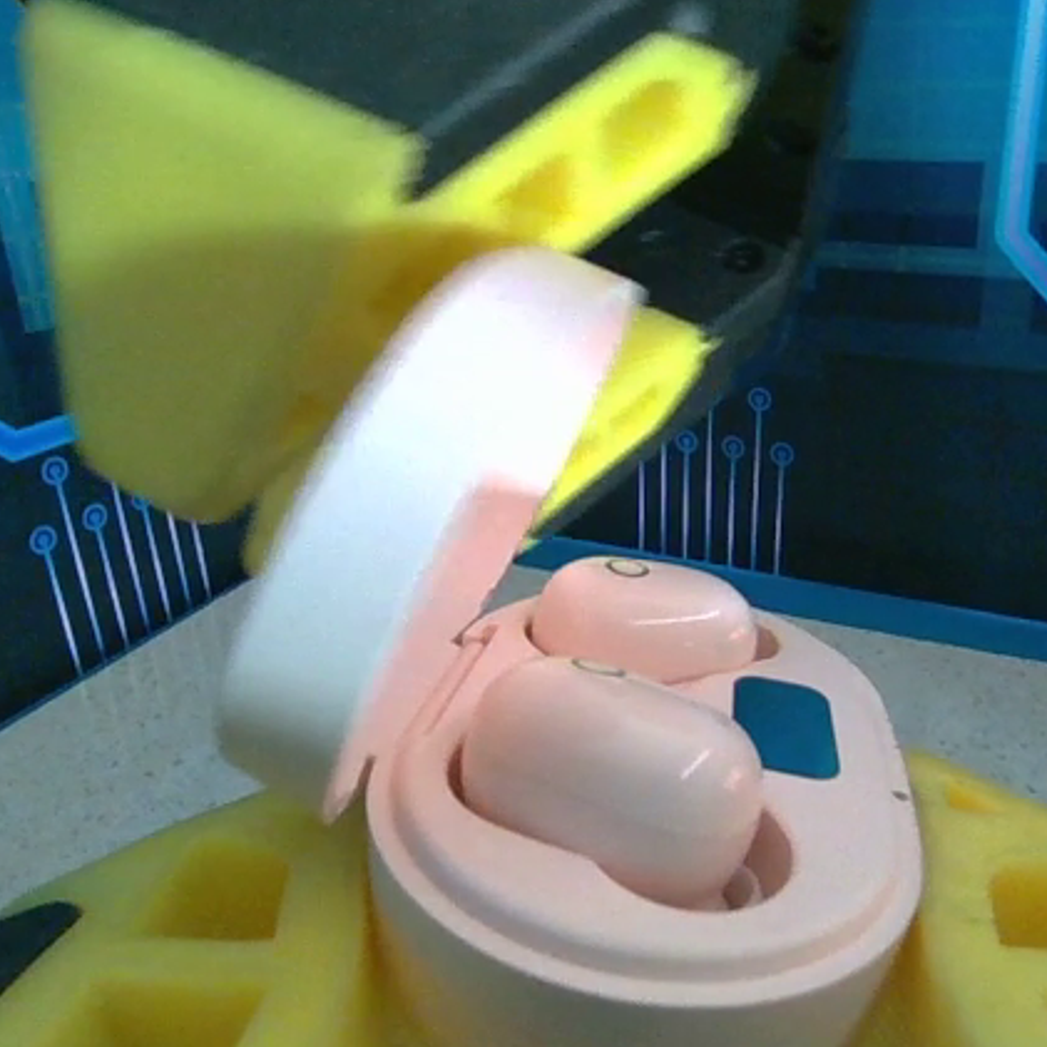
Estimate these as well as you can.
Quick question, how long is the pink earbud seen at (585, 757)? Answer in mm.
Approx. 20 millimetres.
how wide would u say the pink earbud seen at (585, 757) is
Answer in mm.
Approx. 12 millimetres.
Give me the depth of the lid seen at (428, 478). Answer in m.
Approx. 0.058 metres.
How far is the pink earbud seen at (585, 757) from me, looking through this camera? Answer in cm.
Approx. 6.0 centimetres.
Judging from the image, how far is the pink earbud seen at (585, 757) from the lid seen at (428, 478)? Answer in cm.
Approx. 2.0 centimetres.
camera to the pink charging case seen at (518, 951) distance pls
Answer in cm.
Approx. 5.6 centimetres.
